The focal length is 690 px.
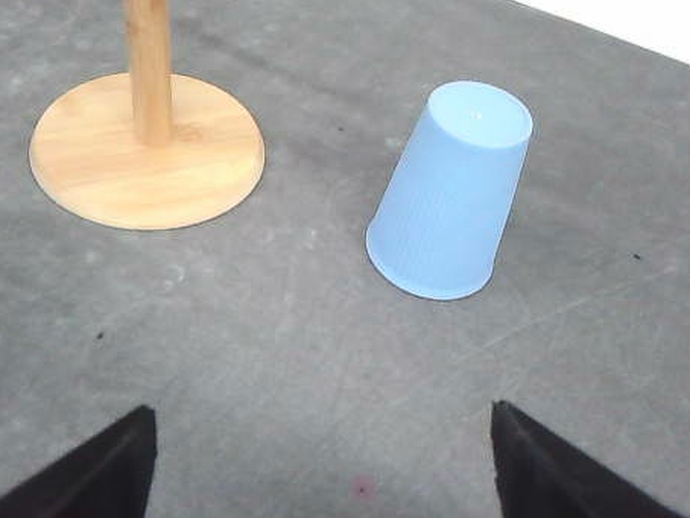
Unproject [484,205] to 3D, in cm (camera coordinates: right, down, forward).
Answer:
(7.5, -2.9, 37.2)

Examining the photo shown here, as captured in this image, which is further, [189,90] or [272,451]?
[189,90]

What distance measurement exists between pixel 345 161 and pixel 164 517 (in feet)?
0.891

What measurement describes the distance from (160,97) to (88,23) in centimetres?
19.0

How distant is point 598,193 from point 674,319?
11.4 cm

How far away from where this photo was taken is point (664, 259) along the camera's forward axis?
0.475 metres

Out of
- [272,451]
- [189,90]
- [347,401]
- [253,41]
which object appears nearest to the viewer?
[272,451]

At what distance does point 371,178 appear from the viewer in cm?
48.1

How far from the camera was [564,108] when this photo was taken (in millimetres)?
576

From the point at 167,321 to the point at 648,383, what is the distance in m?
0.275

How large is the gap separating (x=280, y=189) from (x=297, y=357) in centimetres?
13.3

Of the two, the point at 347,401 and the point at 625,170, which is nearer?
the point at 347,401

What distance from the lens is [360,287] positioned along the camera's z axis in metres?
0.414

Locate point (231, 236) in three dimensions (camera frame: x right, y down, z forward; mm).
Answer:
(-70, -14, 424)

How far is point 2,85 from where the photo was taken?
1.589 feet

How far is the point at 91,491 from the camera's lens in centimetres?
9.3

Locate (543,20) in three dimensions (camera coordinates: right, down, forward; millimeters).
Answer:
(190, -229, 670)

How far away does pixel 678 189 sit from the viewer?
52.9cm

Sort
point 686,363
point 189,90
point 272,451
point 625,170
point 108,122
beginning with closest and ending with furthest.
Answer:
point 272,451 < point 686,363 < point 108,122 < point 189,90 < point 625,170

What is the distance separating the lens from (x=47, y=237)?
0.400 m

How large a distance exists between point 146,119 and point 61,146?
58 mm

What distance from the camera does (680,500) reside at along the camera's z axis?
1.165ft
